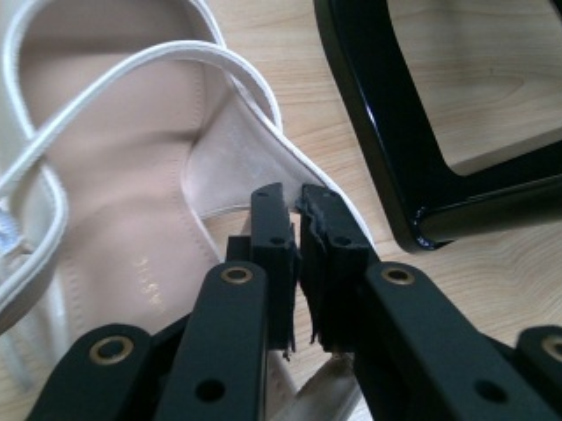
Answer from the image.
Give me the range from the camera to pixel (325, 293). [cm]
The camera sees pixel (325, 293) at a depth of 8.4 cm.
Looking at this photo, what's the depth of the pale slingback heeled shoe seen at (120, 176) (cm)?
Along the camera's viewing axis, the pale slingback heeled shoe seen at (120, 176) is 13.1 cm out.
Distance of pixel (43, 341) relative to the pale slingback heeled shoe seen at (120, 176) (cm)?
The distance from the pale slingback heeled shoe seen at (120, 176) to pixel (43, 341) is 5.8 cm.
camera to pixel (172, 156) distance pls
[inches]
Along the camera's viewing axis, pixel (172, 156) is 5.8 in out.
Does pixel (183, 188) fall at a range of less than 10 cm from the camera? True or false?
false
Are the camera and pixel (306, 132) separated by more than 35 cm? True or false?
false
